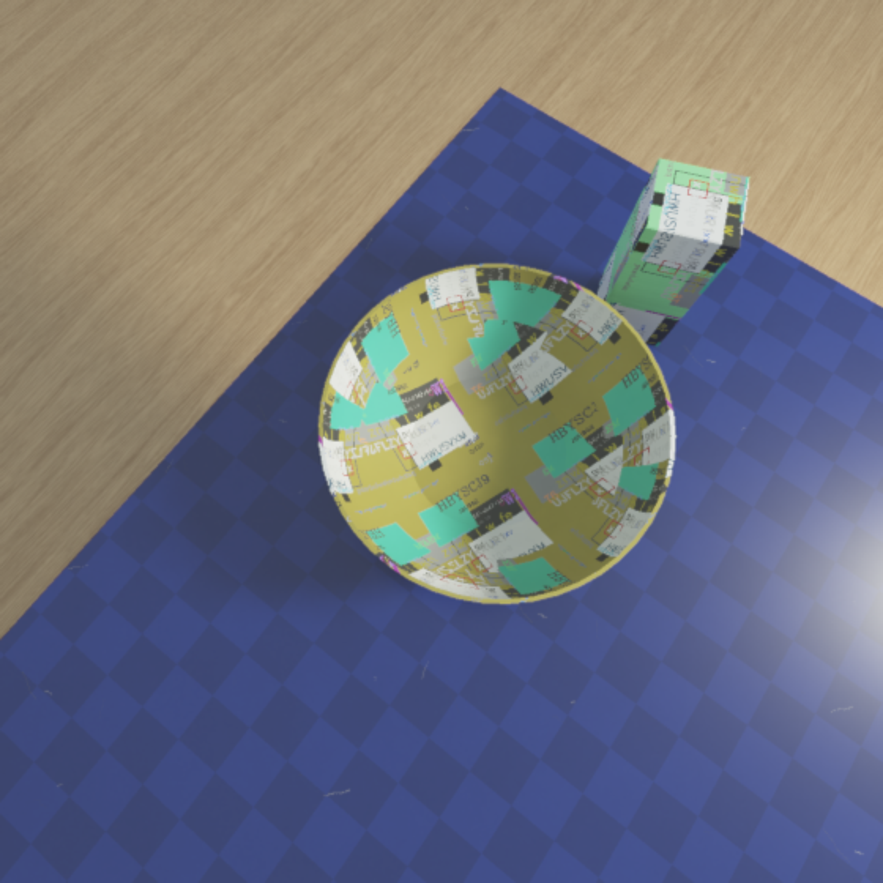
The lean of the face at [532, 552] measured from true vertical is 44°.
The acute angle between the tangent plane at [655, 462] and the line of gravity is 18°.
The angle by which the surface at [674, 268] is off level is 90°.
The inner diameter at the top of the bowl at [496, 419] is 0.223 m.
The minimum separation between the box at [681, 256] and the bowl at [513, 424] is 0.019 m.
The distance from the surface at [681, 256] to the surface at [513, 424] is 0.164 m.
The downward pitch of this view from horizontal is 74°.
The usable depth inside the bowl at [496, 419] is 0.074 m.
